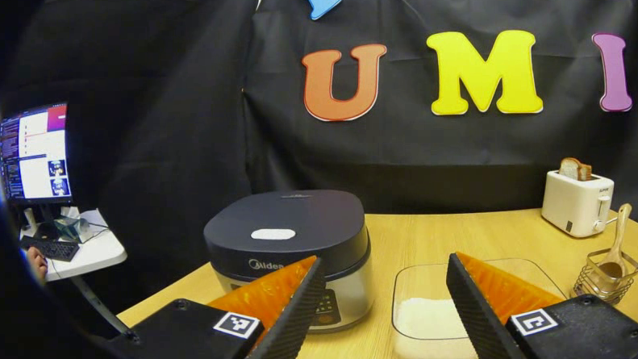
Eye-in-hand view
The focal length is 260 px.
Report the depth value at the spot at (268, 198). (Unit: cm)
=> 43.6
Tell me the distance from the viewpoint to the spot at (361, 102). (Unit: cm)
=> 78.3
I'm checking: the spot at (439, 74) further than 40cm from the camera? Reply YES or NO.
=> YES
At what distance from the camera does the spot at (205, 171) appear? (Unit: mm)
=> 929
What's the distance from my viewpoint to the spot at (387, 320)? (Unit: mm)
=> 310
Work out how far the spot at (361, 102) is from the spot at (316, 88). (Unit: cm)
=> 18.7
